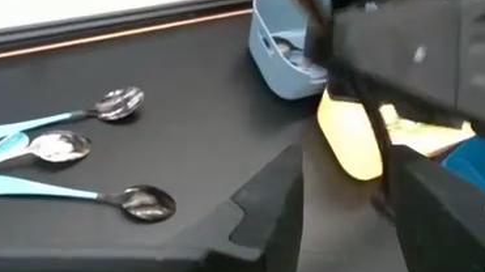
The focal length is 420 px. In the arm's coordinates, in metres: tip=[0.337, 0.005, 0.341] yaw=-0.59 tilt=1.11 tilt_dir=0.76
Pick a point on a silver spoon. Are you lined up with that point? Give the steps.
Silver spoon: at (117, 105)
Going straight down, the gripper lands: below the image
Gap right in the image ≈ -0.093 m
Gap up in the image ≈ 0.232 m
Image right, in the arm's axes = (cos(yaw), sin(yaw)) = (cos(-0.59), sin(-0.59)) = (0.831, -0.556)
Image up, in the arm's axes = (-sin(yaw), cos(yaw)) = (0.556, 0.831)
Move = gap right × image right + gap up × image up = -0.093 × (0.831, -0.556) + 0.232 × (0.556, 0.831) = (0.052, 0.244) m
New position = tip + move = (0.337, 0.005) + (0.052, 0.244) = (0.389, 0.249) m
Length of the move = √(0.052² + 0.244²) = 0.249 m
Lined up (within 0.02 m)? 0.249 ≥ 0.02, so no
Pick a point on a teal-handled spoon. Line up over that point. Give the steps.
Teal-handled spoon: at (143, 202)
Going straight down, the gripper lands: below the image
Gap right in the image ≈ -0.039 m
Gap up in the image ≈ 0.132 m
Image right, in the arm's axes = (cos(yaw), sin(yaw)) = (cos(-0.59), sin(-0.59)) = (0.831, -0.556)
Image up, in the arm's axes = (-sin(yaw), cos(yaw)) = (0.556, 0.831)
Move = gap right × image right + gap up × image up = -0.039 × (0.831, -0.556) + 0.132 × (0.556, 0.831) = (0.041, 0.131) m
New position = tip + move = (0.337, 0.005) + (0.041, 0.131) = (0.378, 0.136) m
Length of the move = √(0.041² + 0.131²) = 0.137 m
Lined up before the move (within 0.02 m)? 0.137 ≥ 0.02, so no
